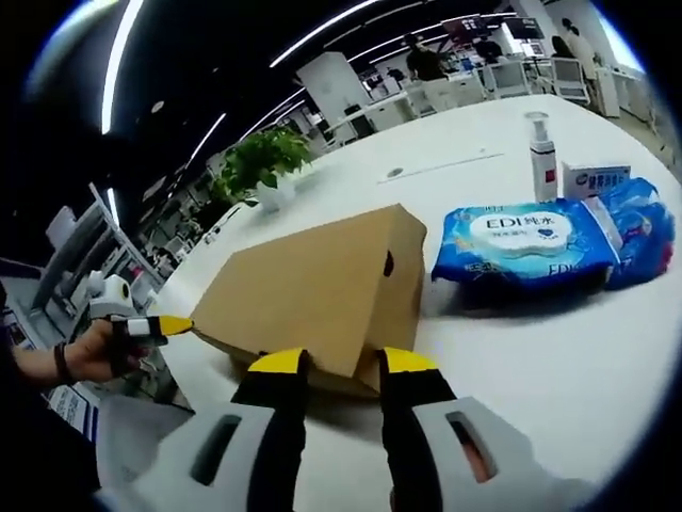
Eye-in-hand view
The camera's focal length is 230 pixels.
[INFO] sensor-to-point (228, 190) distance (inches): 25.9
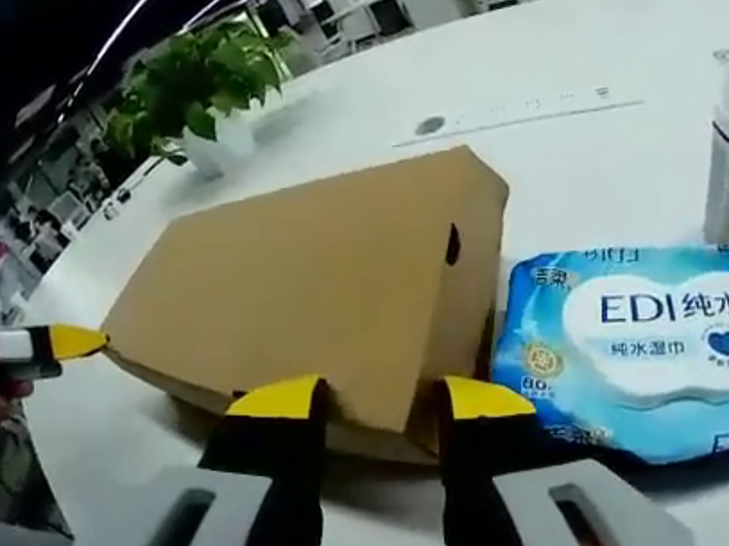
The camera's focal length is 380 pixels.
[INFO] sensor-to-point (382, 503) distance (inches): 6.9
